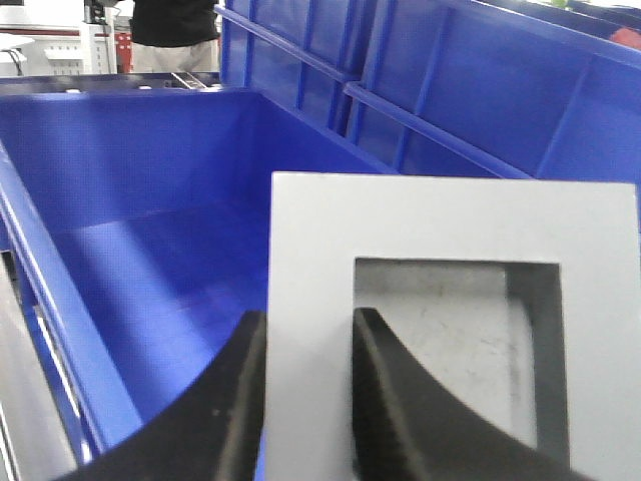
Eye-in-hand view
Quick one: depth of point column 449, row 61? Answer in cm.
Looks like 63.1cm.
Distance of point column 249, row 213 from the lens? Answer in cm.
About 71.1cm.
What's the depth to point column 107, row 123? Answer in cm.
56.3cm or so.
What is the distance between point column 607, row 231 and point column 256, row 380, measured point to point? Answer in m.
They're about 0.089m apart.
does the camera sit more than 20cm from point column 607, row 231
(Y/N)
N.
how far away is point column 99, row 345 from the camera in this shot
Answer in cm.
Estimated at 26.1cm.
